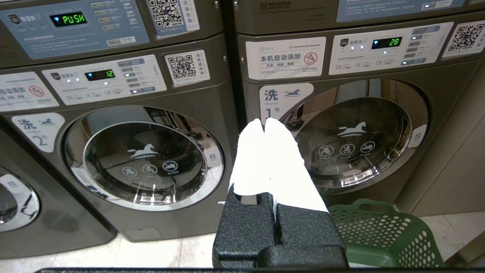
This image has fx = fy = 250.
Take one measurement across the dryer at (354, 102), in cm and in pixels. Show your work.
True span ≈ 65.5 cm
Endpoints: (245, 103), (455, 102)
Apparent span = sqrt((455 - 245)^2 + (103 - 102)^2) = 210 px
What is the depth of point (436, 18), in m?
0.55
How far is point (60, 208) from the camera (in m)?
1.03
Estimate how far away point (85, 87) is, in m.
0.63
